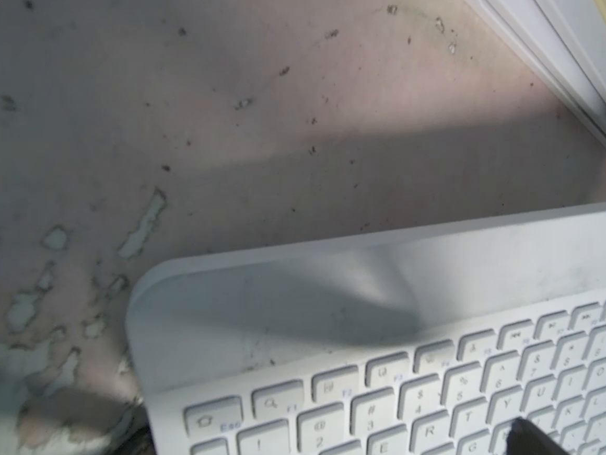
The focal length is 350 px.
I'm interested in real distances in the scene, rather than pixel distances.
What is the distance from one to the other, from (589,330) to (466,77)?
0.329 ft

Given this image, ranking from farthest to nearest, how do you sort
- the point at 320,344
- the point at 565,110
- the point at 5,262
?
the point at 565,110 → the point at 320,344 → the point at 5,262

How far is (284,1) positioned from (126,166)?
0.051 m

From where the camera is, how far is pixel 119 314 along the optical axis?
0.281ft

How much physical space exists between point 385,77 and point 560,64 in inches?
3.27

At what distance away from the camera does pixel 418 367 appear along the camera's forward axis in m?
0.105

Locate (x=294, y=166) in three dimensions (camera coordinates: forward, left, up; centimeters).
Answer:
(9.7, 0.2, 1.6)

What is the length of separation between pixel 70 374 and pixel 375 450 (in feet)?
0.294

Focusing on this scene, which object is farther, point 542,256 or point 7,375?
point 542,256

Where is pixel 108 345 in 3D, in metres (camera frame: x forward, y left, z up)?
(0.086, 0.044, -0.026)

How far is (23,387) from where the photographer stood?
80mm

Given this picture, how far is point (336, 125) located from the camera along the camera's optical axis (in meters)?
0.099

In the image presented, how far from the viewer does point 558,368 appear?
0.415ft

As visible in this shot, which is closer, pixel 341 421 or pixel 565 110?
pixel 341 421

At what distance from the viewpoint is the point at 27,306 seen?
0.077 metres

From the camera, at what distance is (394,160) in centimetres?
11.3

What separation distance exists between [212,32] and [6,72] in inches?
1.47

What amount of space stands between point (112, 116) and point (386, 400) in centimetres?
10.1

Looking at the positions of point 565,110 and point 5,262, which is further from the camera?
point 565,110

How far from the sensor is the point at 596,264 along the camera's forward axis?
11.1 centimetres

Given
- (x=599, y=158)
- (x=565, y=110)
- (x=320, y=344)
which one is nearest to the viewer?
(x=320, y=344)

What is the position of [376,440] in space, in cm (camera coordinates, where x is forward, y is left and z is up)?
(11.2, -2.4, -6.4)

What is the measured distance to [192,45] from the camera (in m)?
0.078
